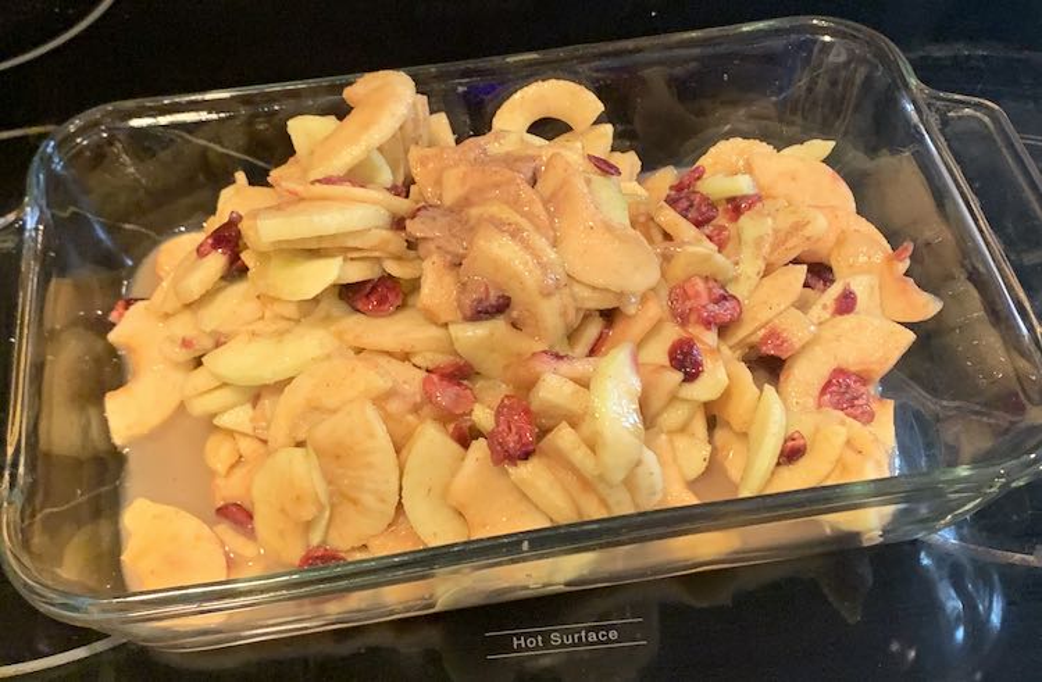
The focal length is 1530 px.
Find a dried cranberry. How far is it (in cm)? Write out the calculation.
Position in the image: (703, 303)
Edge pixels: (668, 296), (741, 310)
Size in pixels = √((741 - 668)² + (310 - 296)²) = 74 px
True size ≈ 2.3 cm
Depth = focal length × true size / size in pixels = 1530 × 2.3 / 74 = 47.6 cm
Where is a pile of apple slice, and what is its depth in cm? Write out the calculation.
Position in the image: (502, 336)
Edge pixels: (113, 392), (925, 295)
Size in pixels = √((925 - 113)² + (392 - 295)²) = 818 px
True size ≈ 25.7 cm
Depth = focal length × true size / size in pixels = 1530 × 25.7 / 818 = 48.1 cm
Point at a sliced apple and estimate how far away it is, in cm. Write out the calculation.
Position in the image: (356, 472)
Edge pixels: (352, 402), (361, 543)
Size in pixels = √((361 - 352)² + (543 - 402)²) = 141 px
True size ≈ 4.2 cm
Depth = focal length × true size / size in pixels = 1530 × 4.2 / 141 = 45.6 cm
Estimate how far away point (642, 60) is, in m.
0.559
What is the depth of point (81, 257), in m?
0.549
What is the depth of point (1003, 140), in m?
0.527
